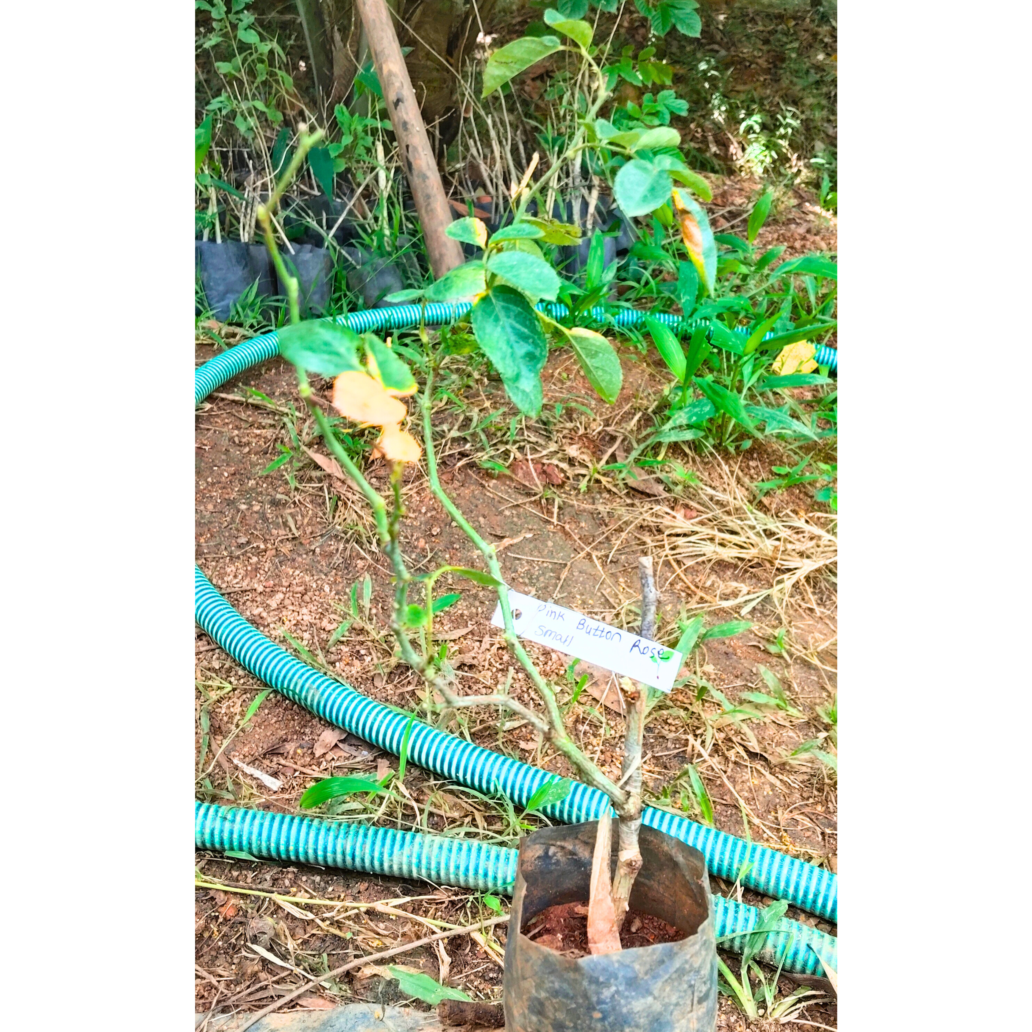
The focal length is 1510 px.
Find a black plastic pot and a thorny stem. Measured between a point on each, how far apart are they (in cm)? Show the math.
Black plastic pot: at (232, 272), depth ≈ 197.3 cm
Thorny stem: at (510, 635), depth ≈ 99.4 cm
Gap across the image ≈ 54.0 cm
Depth gap = 197.3 - 99.4 = 97.9 cm
Total distance = √(gap across the image² + depth gap²) = √(54.0² + 97.9²) = 111.8 cm
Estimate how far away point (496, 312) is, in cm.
90.6
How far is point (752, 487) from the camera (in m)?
1.747
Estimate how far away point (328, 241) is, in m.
1.992
